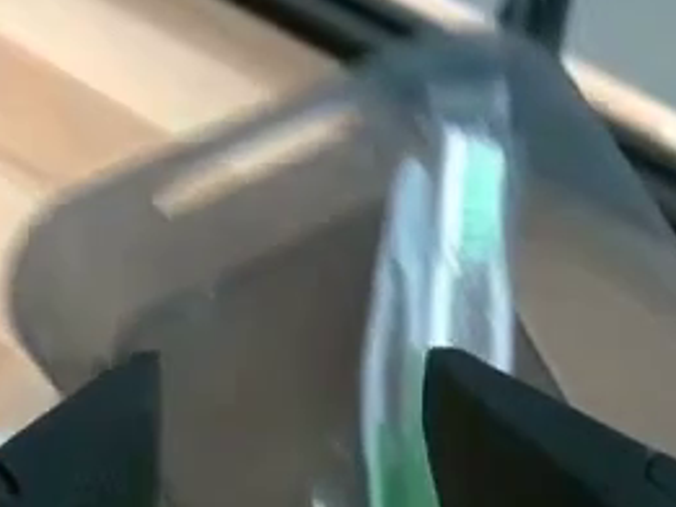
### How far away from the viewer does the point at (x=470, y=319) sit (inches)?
8.3 inches.

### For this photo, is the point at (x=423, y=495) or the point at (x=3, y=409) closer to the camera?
The point at (x=423, y=495).

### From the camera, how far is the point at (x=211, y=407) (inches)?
9.8 inches.

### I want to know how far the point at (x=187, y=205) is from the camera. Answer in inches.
10.1 inches.

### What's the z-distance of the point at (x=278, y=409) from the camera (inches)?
9.9 inches.

